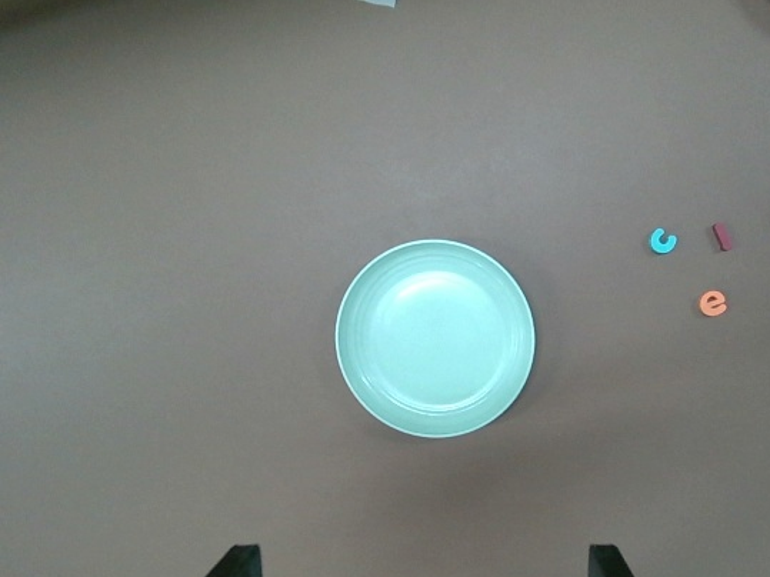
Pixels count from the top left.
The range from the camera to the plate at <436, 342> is 56.6 cm.
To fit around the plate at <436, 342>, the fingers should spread 19.5 cm.
